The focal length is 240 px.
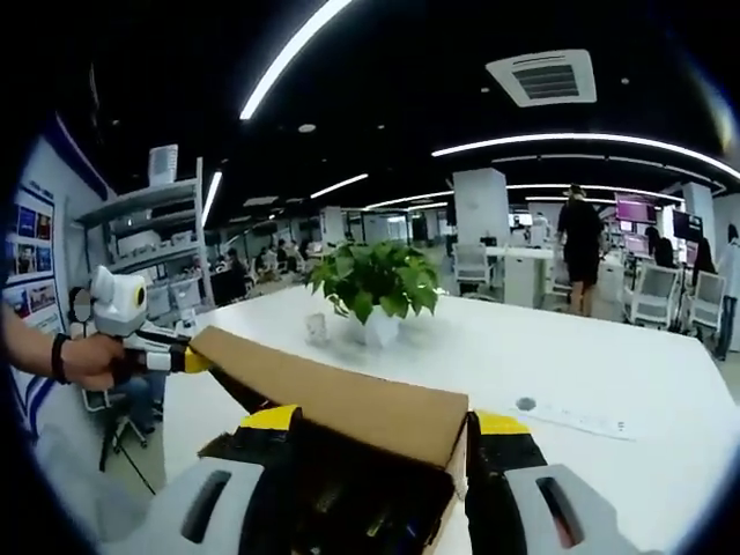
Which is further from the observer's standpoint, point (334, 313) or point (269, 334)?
point (334, 313)

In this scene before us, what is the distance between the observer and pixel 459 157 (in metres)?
4.48

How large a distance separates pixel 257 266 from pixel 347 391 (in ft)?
19.67

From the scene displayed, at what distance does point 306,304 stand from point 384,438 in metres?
1.21

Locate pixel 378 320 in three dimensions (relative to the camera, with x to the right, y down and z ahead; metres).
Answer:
(-0.007, 0.068, 0.678)

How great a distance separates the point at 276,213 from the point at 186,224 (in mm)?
3281

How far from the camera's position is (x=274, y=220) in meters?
5.62

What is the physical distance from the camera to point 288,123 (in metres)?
2.37

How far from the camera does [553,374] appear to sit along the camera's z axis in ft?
1.45

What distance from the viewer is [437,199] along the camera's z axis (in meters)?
5.49

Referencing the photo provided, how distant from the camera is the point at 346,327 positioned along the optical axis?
87.4cm

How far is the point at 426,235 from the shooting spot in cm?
555.6

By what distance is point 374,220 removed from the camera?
550.2 centimetres

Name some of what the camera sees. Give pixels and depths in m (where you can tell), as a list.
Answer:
- bench (527, 404): 0.375 m
- lid (347, 392): 0.119 m
- flat white strip (577, 422)

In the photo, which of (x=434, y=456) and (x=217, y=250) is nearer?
(x=434, y=456)

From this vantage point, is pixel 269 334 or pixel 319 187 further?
pixel 319 187

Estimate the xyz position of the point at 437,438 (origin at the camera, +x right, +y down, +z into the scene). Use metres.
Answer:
(0.023, 0.059, 0.087)

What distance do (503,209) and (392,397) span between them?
19.805ft
